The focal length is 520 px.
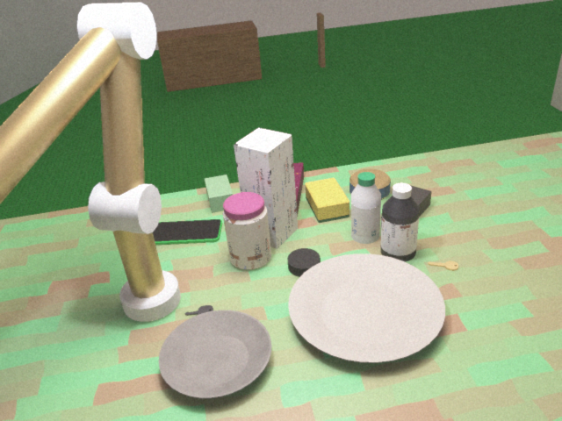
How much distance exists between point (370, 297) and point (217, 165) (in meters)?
2.204

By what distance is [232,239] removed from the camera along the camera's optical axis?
88.4 centimetres

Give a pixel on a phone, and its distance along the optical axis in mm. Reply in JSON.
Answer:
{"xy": [187, 231], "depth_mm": 1016}

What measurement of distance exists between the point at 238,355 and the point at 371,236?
1.120ft

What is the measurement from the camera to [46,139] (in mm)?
628

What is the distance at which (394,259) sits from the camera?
0.876 metres

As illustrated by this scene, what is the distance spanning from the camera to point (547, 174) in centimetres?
111.0

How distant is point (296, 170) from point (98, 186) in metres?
0.487

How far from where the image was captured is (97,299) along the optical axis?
0.881 meters

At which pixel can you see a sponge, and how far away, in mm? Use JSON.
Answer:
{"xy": [327, 200], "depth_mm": 1018}

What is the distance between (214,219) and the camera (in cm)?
104.5

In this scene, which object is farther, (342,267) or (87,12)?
(342,267)

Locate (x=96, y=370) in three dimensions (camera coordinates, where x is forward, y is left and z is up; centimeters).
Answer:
(75.2, 26.7, -23.1)

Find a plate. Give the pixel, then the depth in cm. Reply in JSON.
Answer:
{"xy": [214, 353], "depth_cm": 75.7}

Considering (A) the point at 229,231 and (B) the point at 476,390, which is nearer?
(B) the point at 476,390

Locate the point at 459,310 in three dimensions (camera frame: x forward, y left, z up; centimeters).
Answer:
(79.8, -27.4, -15.4)

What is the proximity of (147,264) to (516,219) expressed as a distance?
679 mm

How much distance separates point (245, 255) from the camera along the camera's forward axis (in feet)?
2.929

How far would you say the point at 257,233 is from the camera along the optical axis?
0.875 meters

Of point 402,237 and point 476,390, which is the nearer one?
point 476,390

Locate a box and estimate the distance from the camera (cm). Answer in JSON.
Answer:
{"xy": [270, 178], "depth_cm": 87.9}
